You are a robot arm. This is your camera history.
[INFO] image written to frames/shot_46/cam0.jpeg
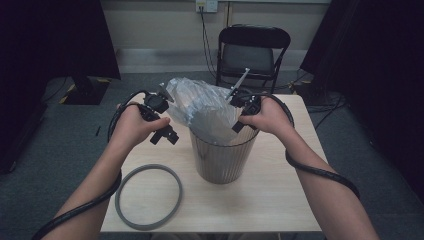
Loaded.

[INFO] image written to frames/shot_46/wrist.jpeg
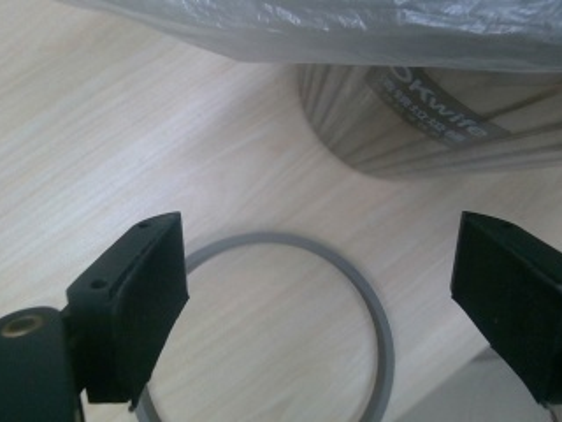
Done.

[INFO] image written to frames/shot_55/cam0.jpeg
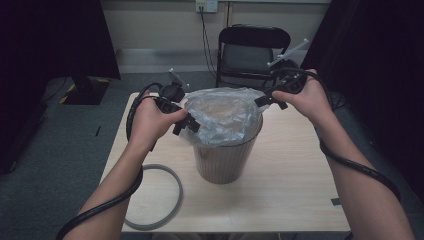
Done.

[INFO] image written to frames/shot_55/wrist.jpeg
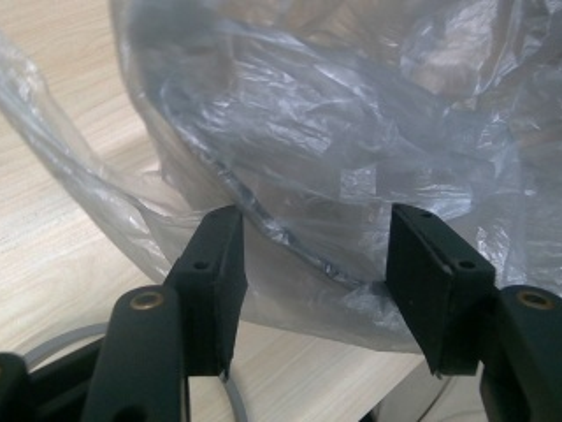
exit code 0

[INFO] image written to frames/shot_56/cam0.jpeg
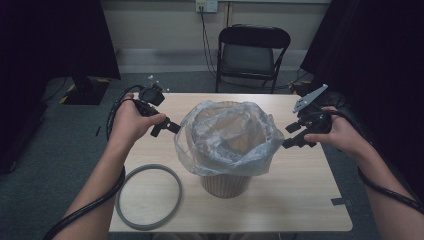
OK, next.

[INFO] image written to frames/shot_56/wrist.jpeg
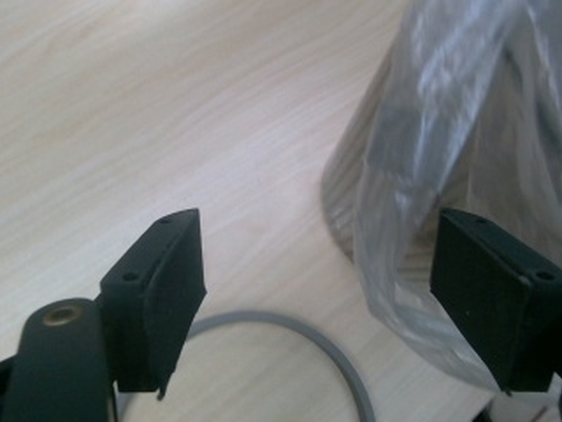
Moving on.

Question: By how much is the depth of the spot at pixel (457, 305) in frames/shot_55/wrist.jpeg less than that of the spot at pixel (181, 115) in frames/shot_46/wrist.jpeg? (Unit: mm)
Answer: 238

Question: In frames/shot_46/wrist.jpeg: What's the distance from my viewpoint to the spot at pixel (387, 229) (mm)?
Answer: 323

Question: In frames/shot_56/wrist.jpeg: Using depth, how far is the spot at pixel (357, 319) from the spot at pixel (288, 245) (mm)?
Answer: 88

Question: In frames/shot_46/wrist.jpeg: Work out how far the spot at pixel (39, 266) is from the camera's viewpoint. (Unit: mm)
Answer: 301

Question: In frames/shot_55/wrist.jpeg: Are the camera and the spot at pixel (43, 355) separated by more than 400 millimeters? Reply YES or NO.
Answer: NO

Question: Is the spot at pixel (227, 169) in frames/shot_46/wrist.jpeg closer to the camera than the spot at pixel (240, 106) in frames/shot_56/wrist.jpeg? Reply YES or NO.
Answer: YES

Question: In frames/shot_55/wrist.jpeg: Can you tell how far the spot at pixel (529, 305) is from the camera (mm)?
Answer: 66

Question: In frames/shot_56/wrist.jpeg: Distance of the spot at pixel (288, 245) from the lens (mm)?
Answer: 339

